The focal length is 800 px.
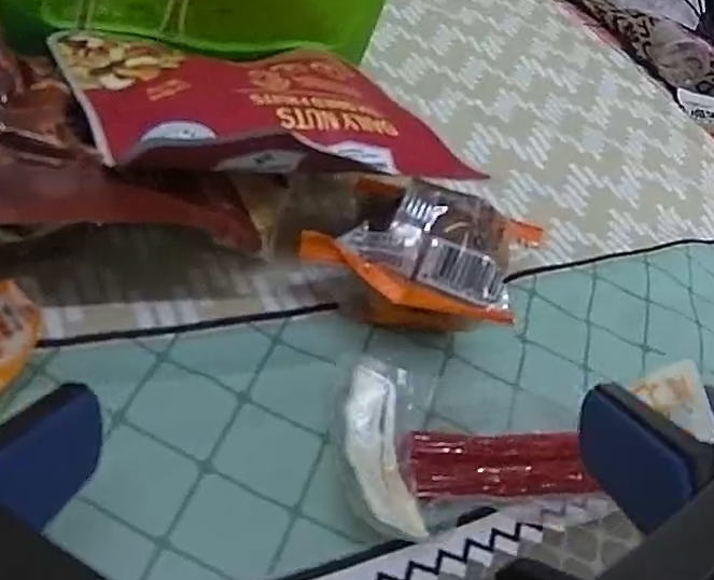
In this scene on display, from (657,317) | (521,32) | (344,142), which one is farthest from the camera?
(521,32)

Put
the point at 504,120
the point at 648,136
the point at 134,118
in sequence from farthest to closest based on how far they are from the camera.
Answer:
the point at 648,136
the point at 504,120
the point at 134,118

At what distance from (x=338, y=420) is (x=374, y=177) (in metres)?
0.078

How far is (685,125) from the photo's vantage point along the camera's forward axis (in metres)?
0.484

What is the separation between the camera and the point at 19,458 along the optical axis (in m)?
0.108

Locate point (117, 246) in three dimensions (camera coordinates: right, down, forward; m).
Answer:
(-0.075, -0.013, 0.244)

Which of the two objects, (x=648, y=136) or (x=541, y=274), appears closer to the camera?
(x=541, y=274)

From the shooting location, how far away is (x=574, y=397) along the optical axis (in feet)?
0.873

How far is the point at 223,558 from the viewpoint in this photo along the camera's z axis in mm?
183

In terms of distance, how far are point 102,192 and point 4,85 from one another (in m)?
0.051

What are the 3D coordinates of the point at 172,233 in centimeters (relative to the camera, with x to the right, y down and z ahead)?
(-6.0, -1.8, 25.6)

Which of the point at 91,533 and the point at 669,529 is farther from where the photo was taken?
the point at 91,533

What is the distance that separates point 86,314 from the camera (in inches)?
8.72

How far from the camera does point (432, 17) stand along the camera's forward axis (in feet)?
1.531

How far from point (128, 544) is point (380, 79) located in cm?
27.1

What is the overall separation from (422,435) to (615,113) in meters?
0.307

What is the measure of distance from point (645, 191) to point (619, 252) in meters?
0.067

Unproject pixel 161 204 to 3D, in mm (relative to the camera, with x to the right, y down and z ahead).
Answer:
(-52, -22, 207)

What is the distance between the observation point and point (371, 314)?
0.259m

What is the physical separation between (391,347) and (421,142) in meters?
0.073

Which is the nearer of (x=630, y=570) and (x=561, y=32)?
(x=630, y=570)

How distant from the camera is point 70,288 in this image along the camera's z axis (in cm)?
22.5

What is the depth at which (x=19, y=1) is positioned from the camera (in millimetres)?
252
